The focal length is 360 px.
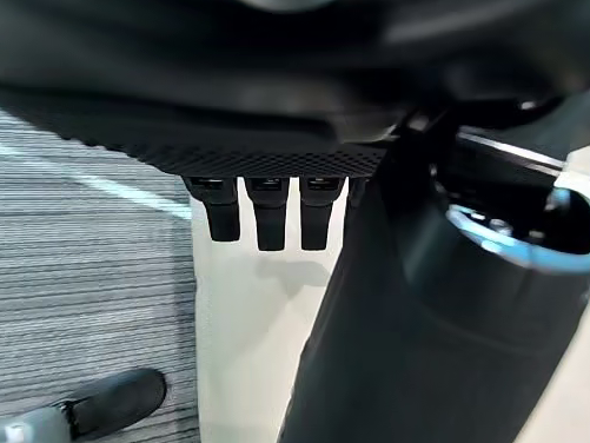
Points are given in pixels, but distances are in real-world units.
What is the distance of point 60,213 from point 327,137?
70.2cm

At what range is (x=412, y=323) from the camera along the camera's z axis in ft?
0.210

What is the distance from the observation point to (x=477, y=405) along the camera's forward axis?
0.217ft

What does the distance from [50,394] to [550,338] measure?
680mm

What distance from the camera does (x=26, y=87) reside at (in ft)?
0.184

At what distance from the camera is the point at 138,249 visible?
2.125ft

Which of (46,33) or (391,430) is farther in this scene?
(391,430)

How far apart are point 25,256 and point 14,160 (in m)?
0.177

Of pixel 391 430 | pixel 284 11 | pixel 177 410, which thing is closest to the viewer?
pixel 284 11

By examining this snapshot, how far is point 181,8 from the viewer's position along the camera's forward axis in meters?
0.049

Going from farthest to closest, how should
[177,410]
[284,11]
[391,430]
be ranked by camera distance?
[177,410]
[391,430]
[284,11]

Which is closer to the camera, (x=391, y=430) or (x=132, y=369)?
(x=391, y=430)

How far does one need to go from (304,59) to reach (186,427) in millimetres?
662

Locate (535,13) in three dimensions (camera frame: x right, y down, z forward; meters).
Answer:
(0.033, -0.029, 0.048)

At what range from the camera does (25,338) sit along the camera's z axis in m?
0.567

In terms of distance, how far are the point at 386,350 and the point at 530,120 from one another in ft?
0.157

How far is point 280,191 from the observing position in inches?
4.68

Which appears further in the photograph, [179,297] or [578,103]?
[179,297]

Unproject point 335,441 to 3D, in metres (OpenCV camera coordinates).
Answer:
(0.009, 0.047, 0.077)

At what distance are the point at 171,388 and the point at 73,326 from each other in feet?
0.607

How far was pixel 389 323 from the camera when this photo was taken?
6.6 cm

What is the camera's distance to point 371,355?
0.227 feet

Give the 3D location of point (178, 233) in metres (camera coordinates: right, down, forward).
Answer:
(-0.217, 0.023, 0.671)
